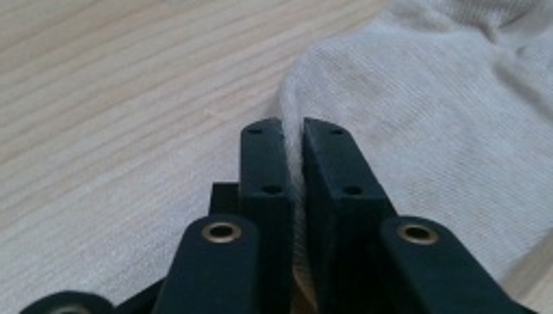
Query: Which one's nearer, pixel [534, 167] or pixel [309, 176]?
Result: Pixel [309, 176]
Query: how far away is the cloth at [480, 100] from the camera in this shot
Result: Around 0.148 meters
Query: Which one is more distant from the lens: pixel [9, 202] or pixel [116, 40]?
Result: Pixel [116, 40]
